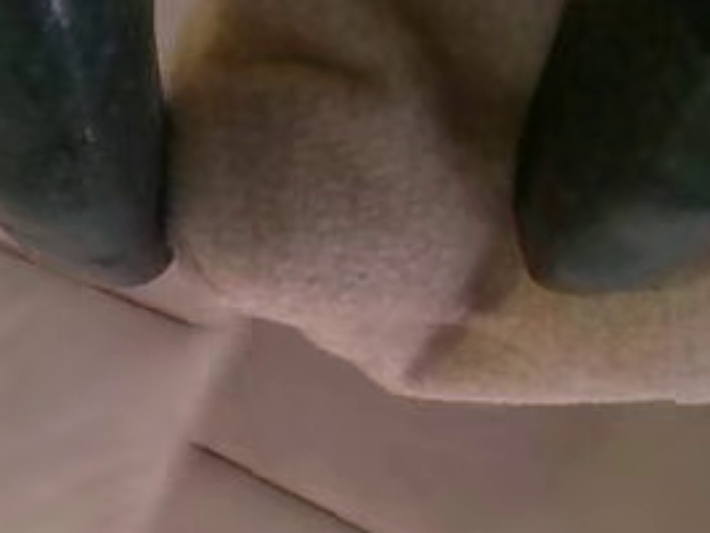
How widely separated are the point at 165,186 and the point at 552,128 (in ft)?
0.107

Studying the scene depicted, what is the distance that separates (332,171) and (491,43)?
0.056ft

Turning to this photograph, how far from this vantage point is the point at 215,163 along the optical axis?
9.0cm

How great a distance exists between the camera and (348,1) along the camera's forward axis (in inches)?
3.61

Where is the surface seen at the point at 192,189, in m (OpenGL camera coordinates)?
(-0.014, 0.007, -0.090)

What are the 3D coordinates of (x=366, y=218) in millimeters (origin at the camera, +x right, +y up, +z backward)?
(1, 4, -91)

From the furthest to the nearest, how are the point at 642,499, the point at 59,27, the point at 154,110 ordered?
1. the point at 642,499
2. the point at 154,110
3. the point at 59,27

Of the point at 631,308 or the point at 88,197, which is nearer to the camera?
the point at 88,197

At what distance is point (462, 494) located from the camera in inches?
35.24

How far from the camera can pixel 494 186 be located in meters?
0.098

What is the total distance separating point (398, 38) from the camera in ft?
0.302

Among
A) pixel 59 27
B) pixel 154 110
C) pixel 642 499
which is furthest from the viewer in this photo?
pixel 642 499

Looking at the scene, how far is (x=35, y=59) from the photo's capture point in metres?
0.063

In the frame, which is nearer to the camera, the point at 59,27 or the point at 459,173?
the point at 59,27

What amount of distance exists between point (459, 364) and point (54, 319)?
19.76 inches

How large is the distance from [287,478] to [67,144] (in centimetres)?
82.8

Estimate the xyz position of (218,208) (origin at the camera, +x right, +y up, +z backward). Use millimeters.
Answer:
(-12, 5, -90)

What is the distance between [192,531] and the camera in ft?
2.816

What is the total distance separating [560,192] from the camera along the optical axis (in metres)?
0.092

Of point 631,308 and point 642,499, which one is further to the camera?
point 642,499

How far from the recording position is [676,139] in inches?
3.03

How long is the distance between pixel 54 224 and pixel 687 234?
5.0 centimetres

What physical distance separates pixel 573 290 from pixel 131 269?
4.1 centimetres
